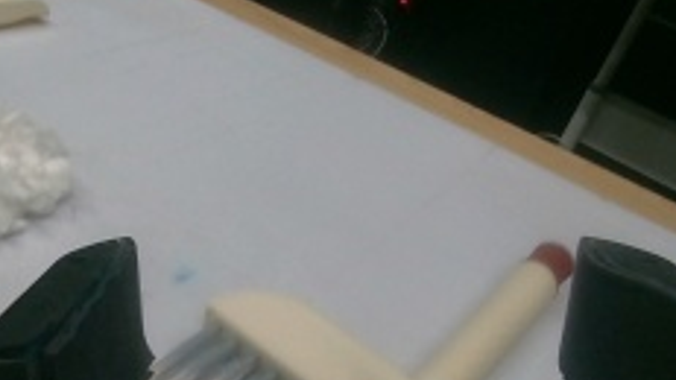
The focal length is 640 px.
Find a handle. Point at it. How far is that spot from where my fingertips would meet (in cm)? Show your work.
Where the fingertips would meet: pixel (353, 296), depth ≈ 11.2 cm
Handle: pixel (457, 369), depth ≈ 26.6 cm
Ahead = object depth − fingertip depth = 26.6 − 11.2 = 15.4 cm
Right of the fingertips ≈ 5.6 cm
Down from the fingertips ≈ 4.0 cm
Distance = √(ahead² + right² + down²) = √(15.4² + 5.6² + 4.0²) = 16.9 cm
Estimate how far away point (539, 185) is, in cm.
42.1
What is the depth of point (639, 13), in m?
1.449
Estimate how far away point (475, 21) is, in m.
1.743
